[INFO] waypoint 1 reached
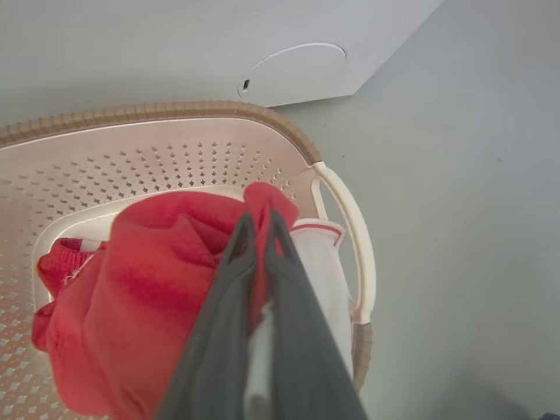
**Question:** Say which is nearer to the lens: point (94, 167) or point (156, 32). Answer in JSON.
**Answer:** {"value": "point (156, 32)"}

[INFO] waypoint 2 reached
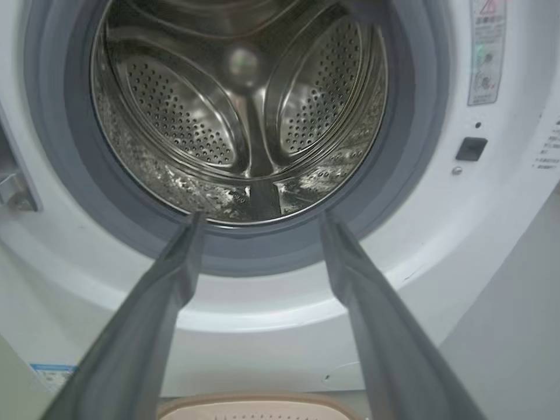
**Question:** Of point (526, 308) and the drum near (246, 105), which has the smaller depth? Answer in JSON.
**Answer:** {"value": "drum near (246, 105)"}

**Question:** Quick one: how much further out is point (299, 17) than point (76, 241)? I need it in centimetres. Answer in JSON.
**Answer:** {"value_cm": 22.5}

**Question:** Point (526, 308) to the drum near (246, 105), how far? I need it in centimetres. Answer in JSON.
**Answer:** {"value_cm": 82.7}

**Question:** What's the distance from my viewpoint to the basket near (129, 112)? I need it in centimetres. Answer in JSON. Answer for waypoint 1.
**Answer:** {"value_cm": 20.2}

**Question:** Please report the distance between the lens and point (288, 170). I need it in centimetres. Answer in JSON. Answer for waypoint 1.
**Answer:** {"value_cm": 24.8}

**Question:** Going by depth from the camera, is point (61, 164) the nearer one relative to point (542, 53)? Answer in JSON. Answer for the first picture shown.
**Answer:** {"value": true}

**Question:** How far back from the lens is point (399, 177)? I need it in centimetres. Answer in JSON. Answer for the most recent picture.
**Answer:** {"value_cm": 27.9}

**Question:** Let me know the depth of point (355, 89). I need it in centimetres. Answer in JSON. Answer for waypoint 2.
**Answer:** {"value_cm": 62.4}

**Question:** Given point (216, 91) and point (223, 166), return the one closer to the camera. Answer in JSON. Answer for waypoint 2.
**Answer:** {"value": "point (216, 91)"}

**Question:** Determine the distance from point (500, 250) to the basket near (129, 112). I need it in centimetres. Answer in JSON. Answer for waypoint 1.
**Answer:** {"value_cm": 50.5}

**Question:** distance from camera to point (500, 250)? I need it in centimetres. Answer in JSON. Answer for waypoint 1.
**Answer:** {"value_cm": 42.8}

